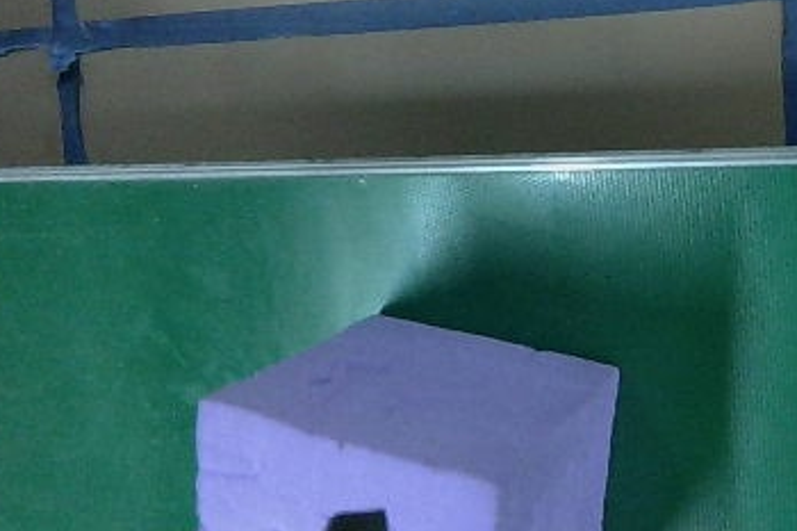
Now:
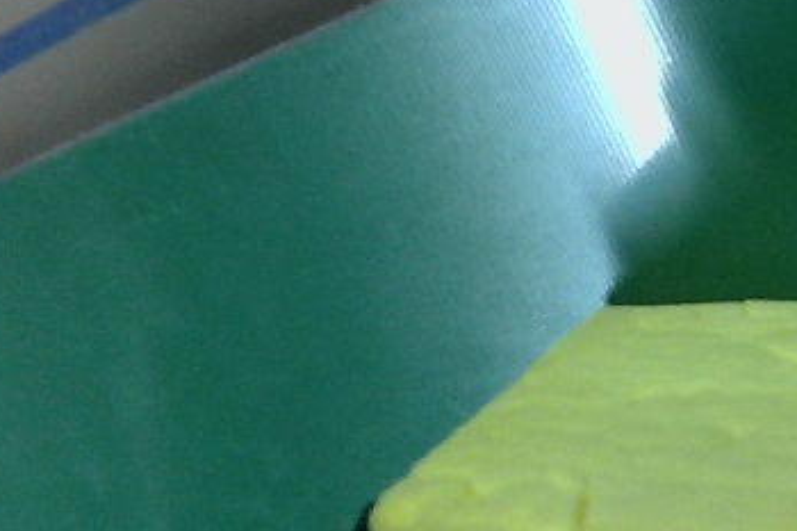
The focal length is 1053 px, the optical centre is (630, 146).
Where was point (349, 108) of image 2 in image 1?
[649, 225]
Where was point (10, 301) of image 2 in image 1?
[218, 275]
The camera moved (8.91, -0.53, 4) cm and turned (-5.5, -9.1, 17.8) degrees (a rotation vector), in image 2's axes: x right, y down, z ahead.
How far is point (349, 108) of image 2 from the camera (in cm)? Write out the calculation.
In image 1: (649, 225)
Lens distortion: small
With the camera's turn undone = (649, 225) rotated by (5.5, 9.1, -17.8) degrees = (823, 90)
Parallax in x = 823 - 349 = 474 px
Pixels from centre = 823 - 630 = 193 px
Depth = (focal length * move right - pixels from centre * move ahead) / parallax = (1053 * 8.91 - 193 * 4) / 474 = (9382.23 - 772) / 474 = 8610.23 / 474 = 18.2 cm
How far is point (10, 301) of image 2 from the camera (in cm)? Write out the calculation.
In image 1: (218, 275)
Lens distortion: small
With the camera's turn undone = (218, 275) rotated by (5.5, 9.1, -17.8) degrees = (442, 259)
Parallax in x = 442 - 10 = 432 px
Pixels from centre = 442 - 630 = -188 px
Depth = (focal length * move right - pixels from centre * move ahead) / parallax = (1053 * 8.91 - (-188) * 4) / 432 = (9382.23 - (-752)) / 432 = 10134.23 / 432 = 23.5 cm
